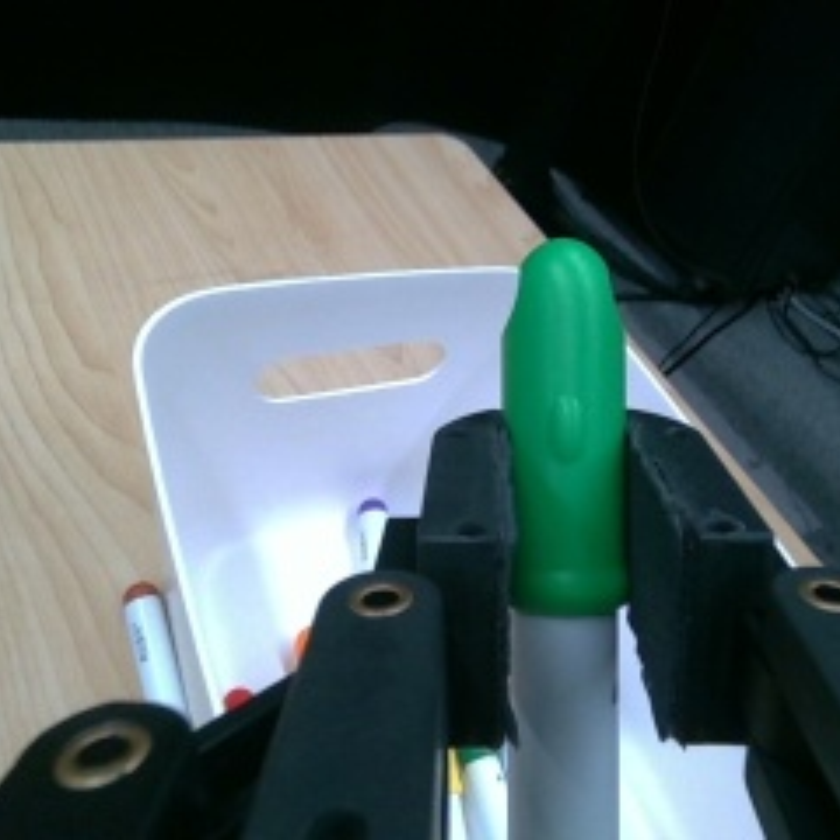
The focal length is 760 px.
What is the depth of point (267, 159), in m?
0.571
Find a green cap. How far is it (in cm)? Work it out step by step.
Position in the image: (565, 334)
Edges: (563, 239), (563, 614)
Size in the image = 614 - 239 = 375 px
Actual size ≈ 5.2 cm
Depth = focal length · actual size / size in the image = 760 · 5.2 / 375 = 10.5 cm
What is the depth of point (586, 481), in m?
0.096
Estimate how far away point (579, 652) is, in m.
0.095
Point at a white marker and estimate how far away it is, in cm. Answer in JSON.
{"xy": [148, 624], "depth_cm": 31.0}
